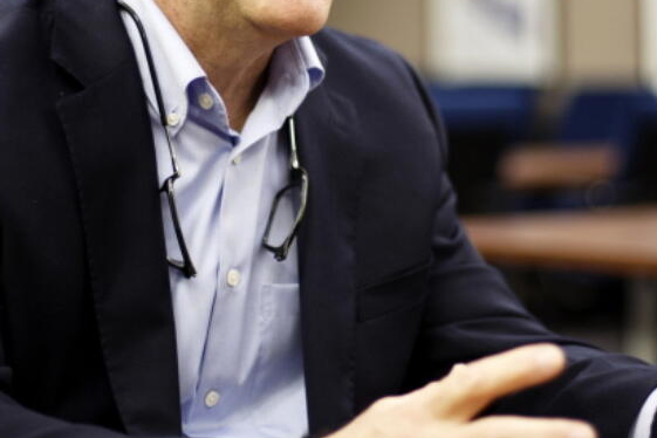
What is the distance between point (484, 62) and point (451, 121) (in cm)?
492

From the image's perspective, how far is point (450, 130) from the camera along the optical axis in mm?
5105

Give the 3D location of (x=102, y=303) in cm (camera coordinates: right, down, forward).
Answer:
(-20, 7, 142)

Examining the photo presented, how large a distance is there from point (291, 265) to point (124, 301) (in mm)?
226

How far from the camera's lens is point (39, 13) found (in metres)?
1.56

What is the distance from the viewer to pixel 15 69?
1470 millimetres

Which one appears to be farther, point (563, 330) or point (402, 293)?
point (563, 330)

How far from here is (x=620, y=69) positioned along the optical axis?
933cm

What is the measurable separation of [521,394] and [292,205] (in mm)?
296

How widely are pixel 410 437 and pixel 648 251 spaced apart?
87.5 inches

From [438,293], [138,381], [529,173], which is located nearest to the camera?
[138,381]

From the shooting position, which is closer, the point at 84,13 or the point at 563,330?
the point at 84,13

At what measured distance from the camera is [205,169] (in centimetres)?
158

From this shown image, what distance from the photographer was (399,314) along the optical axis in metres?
1.63

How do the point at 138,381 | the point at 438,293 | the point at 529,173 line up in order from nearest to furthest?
the point at 138,381, the point at 438,293, the point at 529,173

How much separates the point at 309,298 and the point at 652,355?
3308mm

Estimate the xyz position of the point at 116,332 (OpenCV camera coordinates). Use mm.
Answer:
(-188, 100, 1429)

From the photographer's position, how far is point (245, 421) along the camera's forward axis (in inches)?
62.9

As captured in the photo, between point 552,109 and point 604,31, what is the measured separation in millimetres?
573

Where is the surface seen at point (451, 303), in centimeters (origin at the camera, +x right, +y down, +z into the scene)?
(13, 9, 170)

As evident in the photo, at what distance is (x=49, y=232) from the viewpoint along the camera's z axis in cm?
142

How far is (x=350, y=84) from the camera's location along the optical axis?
5.71ft
